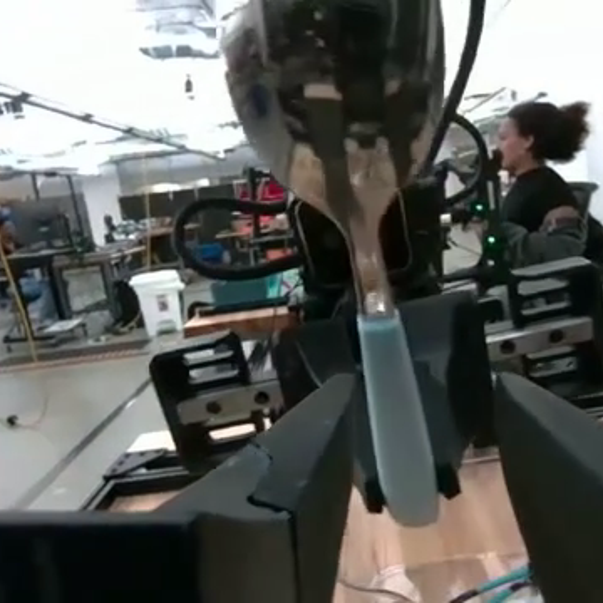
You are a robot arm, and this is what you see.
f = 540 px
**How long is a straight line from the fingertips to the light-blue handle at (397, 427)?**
Close to 1.0 in.

